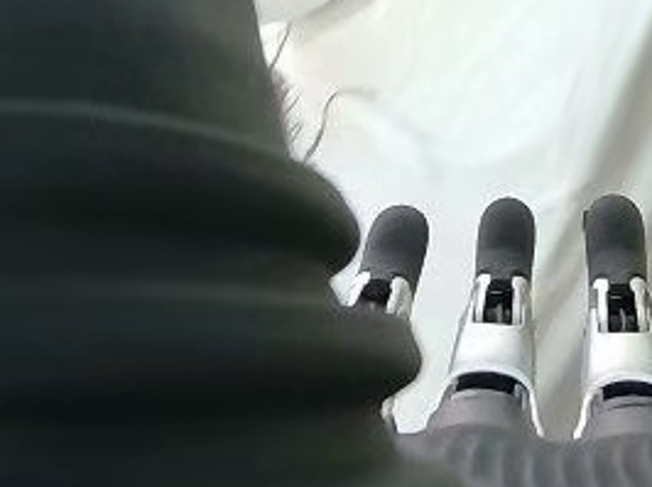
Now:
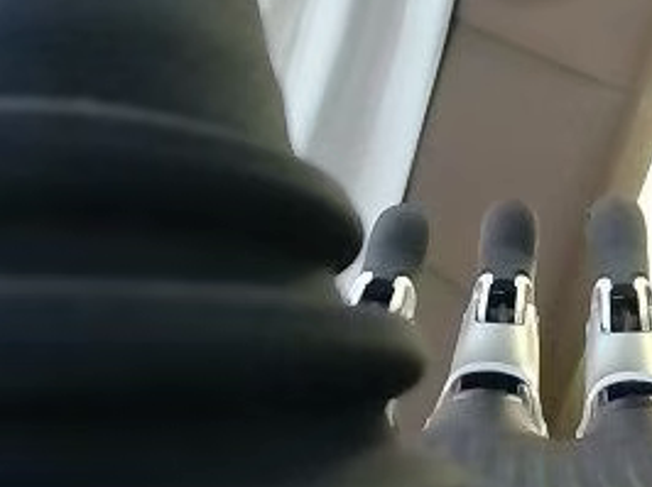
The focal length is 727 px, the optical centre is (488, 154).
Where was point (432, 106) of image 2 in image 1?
out of view
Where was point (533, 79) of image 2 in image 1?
out of view
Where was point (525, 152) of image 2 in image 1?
out of view
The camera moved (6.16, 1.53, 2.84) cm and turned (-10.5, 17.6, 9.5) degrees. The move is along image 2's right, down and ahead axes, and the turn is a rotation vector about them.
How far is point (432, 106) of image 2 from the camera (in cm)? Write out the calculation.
In image 1: out of view, so can't triangulate
Depth by eye: about 63.7 cm
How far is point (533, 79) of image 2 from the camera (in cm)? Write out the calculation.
In image 1: out of view, so can't triangulate
Depth by eye: about 57.3 cm
